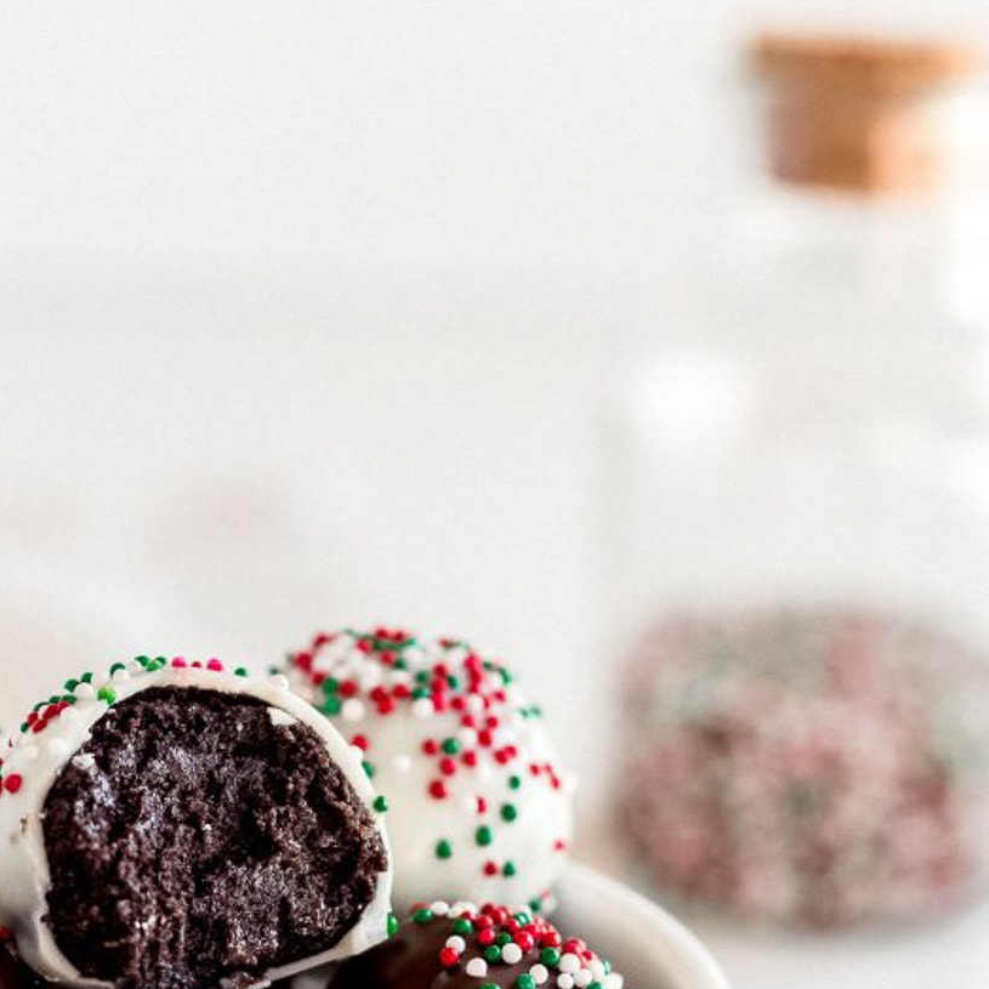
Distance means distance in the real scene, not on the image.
Straight-line distance, the point at (219, 850) to the point at (307, 942)? Reply in plain English.
The real-world distance between the point at (219, 850) and the point at (307, 942) is approximately 1.4 centimetres.

If I drew a straight line from the point at (398, 697) to the dark cookie filling at (203, 846), how long would it be? Reply in plain English.
The direct distance between the point at (398, 697) and the dark cookie filling at (203, 846) works out to 4.1 centimetres.

How far from the camera would you say the dark cookie filling at (203, 846) is? Reply in plain English.
The dark cookie filling at (203, 846) has a depth from the camera of 32.8 centimetres.

If I'm looking through this camera, how far away is the point at (307, 942)? Reply in plain English.
The point at (307, 942) is at a depth of 33.3 centimetres.

Depth of the point at (219, 850) from the viewer? Reply in plain English.
The depth of the point at (219, 850) is 32.8 centimetres.

Looking at this photo, what's the depth of the point at (168, 876)? Reply in plain English.
The range from the camera to the point at (168, 876) is 32.6 centimetres.

Quick sanity check: the point at (398, 697) more than 20 centimetres out from the camera? (Y/N)
Y

